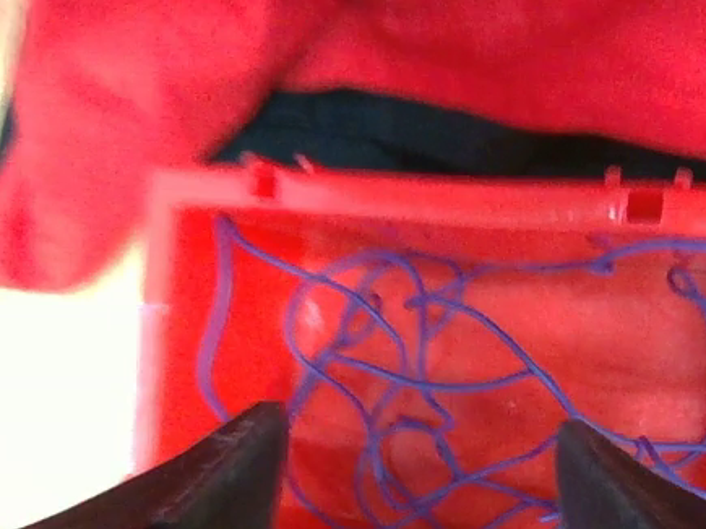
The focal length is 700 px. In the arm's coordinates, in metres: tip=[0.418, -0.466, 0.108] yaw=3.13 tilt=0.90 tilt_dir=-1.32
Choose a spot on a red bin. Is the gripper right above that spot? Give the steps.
Red bin: at (192, 348)
Where the gripper would land: (503, 392)
Gap right in the picture ≈ -0.071 m
Gap up in the picture ≈ 0.014 m
Picture right, in the arm's axes = (cos(yaw), sin(yaw)) = (cos(3.13), sin(3.13)) = (-1.000, 0.012)
Picture up, in the arm's axes = (-sin(yaw), cos(yaw)) = (-0.012, -1.000)
Move = gap right × picture right + gap up × picture up = -0.071 × (-1.000, 0.012) + 0.014 × (-0.012, -1.000) = (0.071, -0.015) m
Goal = tip + move = (0.418, -0.466) + (0.071, -0.015) = (0.489, -0.481) m
Length of the move = √(0.071² + (-0.015)²) = 0.073 m
Lined up (within 0.02 m)? 0.073 ≥ 0.02, so no
